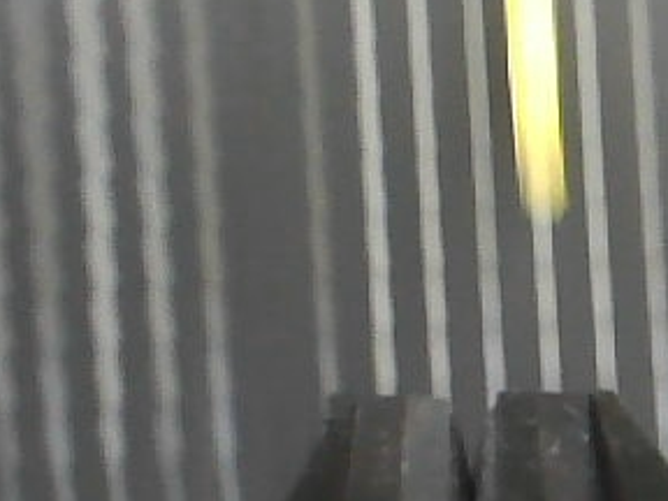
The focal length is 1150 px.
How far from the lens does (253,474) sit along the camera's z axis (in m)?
0.352

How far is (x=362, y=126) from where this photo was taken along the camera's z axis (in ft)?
1.132

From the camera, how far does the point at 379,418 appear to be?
0.104m

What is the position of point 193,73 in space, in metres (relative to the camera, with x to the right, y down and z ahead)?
(-0.042, -0.054, 0.353)

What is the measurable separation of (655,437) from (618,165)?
8.1 centimetres

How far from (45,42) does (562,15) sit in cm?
15.7

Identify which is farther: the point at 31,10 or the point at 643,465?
the point at 31,10

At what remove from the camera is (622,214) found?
0.333m

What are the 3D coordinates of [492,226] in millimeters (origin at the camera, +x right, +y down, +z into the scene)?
(47, -7, 339)

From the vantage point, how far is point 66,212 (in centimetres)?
35.9

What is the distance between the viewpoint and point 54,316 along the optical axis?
36.0cm

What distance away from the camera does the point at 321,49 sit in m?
0.347

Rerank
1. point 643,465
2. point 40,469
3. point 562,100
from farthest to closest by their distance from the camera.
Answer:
point 40,469
point 562,100
point 643,465

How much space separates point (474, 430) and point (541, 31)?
0.394 ft

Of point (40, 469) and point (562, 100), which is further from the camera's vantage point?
point (40, 469)

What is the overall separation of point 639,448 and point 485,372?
0.245 metres

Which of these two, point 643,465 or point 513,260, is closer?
point 643,465

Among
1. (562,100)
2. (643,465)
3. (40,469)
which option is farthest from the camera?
(40,469)

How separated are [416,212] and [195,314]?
7.3 centimetres

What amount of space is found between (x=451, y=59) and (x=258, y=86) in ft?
0.194

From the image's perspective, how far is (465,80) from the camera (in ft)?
1.113

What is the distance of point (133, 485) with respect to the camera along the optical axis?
1.174 ft

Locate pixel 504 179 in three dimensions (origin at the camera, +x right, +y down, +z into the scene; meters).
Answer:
(0.051, -0.021, 0.339)
